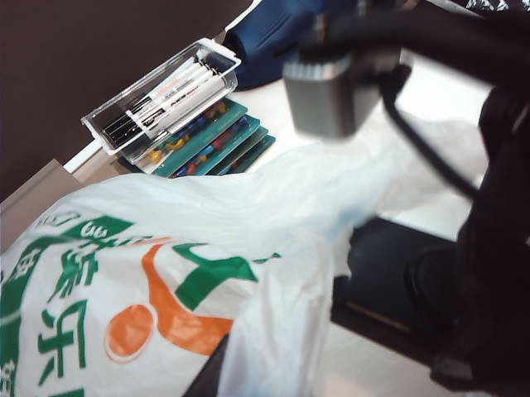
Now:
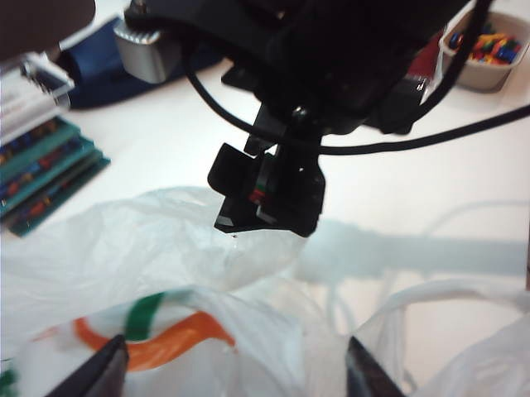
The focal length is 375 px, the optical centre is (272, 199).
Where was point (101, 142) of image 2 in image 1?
[266, 120]
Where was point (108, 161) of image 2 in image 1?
[273, 139]
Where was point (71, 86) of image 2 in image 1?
[239, 65]
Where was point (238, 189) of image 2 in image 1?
moved
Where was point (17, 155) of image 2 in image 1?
[194, 138]
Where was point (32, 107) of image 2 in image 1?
[205, 89]
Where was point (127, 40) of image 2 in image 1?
moved
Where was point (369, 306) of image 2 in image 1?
out of view
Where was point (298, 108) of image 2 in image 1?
moved
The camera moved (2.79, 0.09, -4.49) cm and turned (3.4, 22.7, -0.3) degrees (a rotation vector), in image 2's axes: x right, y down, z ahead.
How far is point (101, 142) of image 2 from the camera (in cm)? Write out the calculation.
Match in image 1: (266, 120)
Lens distortion: small
Corrected for the turn = (266, 120) rotated by (-3.4, -22.7, 0.3) degrees = (109, 137)
Parallax in x = 109 - 101 = 8 px, too small to triangulate
Depth ≈ 48.2 cm
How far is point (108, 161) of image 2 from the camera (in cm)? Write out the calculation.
Match in image 1: (273, 139)
Lens distortion: small
Corrected for the turn = (273, 139) rotated by (-3.4, -22.7, 0.3) degrees = (117, 158)
Parallax in x = 117 - 108 = 9 px, too small to triangulate
Depth ≈ 45.6 cm
